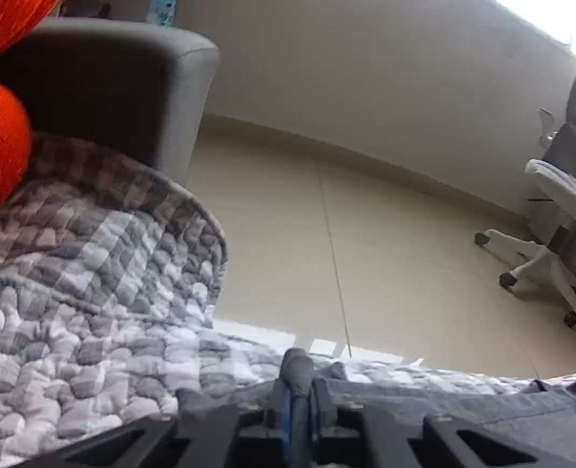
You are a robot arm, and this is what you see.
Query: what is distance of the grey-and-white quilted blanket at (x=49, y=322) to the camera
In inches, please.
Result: It's roughly 7.5in from the lens.
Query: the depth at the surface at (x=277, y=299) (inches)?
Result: 37.8in, roughly.
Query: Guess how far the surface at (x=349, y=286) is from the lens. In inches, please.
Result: Somewhere near 43.1in.
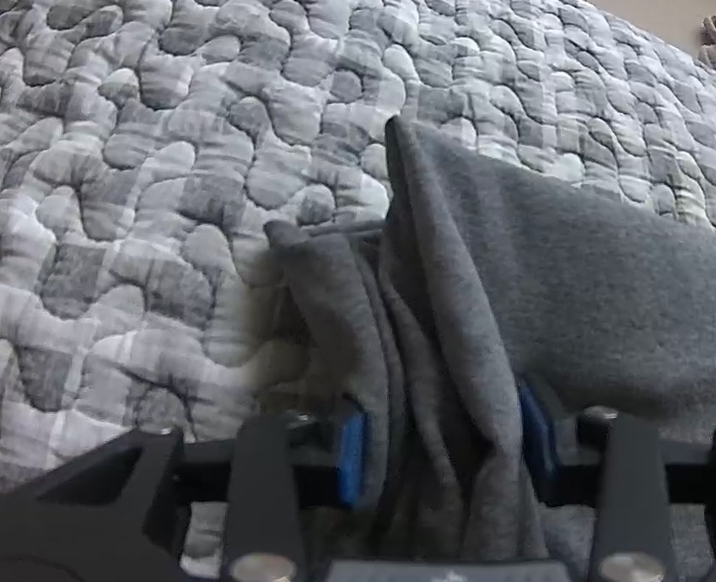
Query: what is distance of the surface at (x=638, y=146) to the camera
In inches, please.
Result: It's roughly 10.0in from the lens.
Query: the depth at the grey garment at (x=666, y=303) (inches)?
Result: 6.8in, roughly.
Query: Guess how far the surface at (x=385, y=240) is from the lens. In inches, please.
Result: Somewhere near 6.4in.
